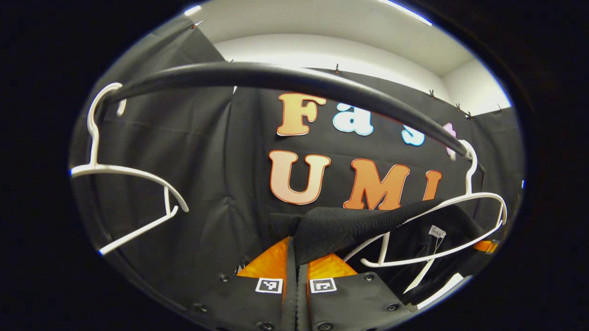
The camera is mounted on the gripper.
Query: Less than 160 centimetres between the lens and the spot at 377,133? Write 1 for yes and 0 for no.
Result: 1
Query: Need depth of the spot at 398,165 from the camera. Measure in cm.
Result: ~67.9 centimetres
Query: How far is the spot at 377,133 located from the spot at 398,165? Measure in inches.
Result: ~9.1 inches
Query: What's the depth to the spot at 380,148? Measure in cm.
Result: ~70.7 centimetres
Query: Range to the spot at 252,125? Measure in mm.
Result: ~811 millimetres
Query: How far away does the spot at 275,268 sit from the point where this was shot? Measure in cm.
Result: ~8.0 centimetres
